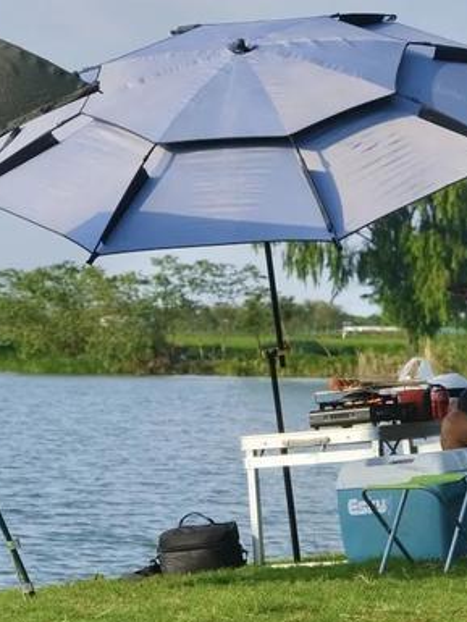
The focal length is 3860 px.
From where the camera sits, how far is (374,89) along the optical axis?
1631cm

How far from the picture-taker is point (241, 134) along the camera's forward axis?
16.1 m

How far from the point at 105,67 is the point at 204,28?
63 cm

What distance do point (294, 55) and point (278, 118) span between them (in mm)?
801

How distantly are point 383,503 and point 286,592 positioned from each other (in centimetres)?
195

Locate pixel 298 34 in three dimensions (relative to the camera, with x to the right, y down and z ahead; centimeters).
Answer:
(29, -124, 1734)

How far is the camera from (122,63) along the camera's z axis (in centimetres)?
1764

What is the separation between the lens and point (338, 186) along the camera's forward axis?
15889 millimetres

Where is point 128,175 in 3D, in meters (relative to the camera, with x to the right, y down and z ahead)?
(-0.45, -0.58, 16.36)

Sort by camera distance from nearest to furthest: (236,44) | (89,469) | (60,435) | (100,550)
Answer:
(236,44) → (100,550) → (89,469) → (60,435)

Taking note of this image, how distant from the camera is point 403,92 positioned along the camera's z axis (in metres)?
16.7

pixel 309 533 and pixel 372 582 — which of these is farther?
pixel 309 533

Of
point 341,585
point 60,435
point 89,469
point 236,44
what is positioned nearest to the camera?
point 341,585

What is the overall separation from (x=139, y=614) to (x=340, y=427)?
2.95 meters

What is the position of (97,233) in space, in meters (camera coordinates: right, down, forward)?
(-0.56, -0.32, 16.01)

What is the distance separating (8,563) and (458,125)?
957 cm

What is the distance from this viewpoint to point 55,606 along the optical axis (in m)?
14.5

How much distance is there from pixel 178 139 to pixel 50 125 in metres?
1.55

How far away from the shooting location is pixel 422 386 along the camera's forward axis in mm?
17329

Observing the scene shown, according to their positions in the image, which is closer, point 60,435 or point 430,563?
point 430,563

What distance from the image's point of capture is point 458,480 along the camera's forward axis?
1474 centimetres

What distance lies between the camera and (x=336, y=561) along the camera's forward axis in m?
17.2

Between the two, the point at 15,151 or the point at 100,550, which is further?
the point at 100,550
